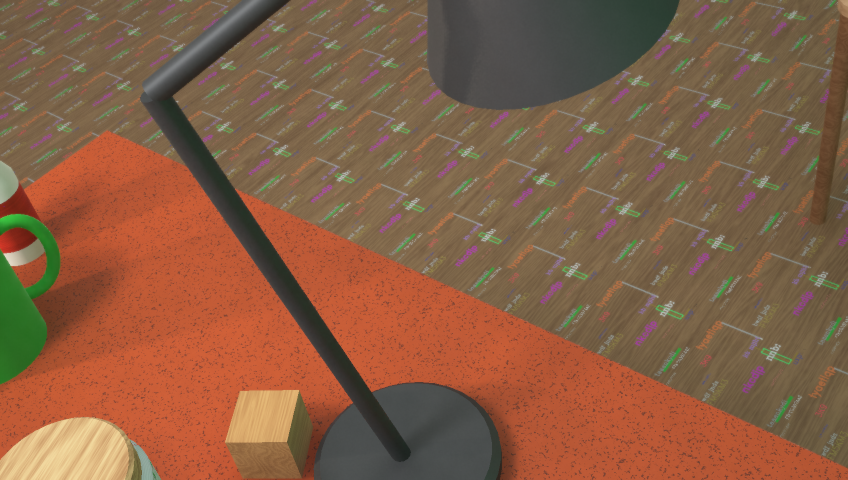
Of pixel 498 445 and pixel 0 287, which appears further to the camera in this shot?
pixel 0 287

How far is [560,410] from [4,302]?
0.396 m

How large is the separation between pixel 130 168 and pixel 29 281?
0.146m

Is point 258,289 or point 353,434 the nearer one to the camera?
point 353,434

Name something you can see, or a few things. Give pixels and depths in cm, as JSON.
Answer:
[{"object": "cube", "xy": [270, 434], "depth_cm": 60.9}]

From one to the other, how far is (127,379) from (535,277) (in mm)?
1185

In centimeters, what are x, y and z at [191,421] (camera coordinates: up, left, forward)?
(-12.3, 15.8, 67.7)

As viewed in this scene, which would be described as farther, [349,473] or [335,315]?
[335,315]

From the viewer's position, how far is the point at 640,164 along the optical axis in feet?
6.584

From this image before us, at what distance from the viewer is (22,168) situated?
7.646 ft

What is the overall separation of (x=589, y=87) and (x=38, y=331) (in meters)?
0.518

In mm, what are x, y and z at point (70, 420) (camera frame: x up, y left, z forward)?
(-93, 182, 513)

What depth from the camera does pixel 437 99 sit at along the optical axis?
2.278 meters

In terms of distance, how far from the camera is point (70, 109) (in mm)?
2487

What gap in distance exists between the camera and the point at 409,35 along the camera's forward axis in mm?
2498

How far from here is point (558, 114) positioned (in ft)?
7.113

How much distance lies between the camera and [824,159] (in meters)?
1.711

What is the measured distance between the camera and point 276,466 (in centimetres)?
62.2
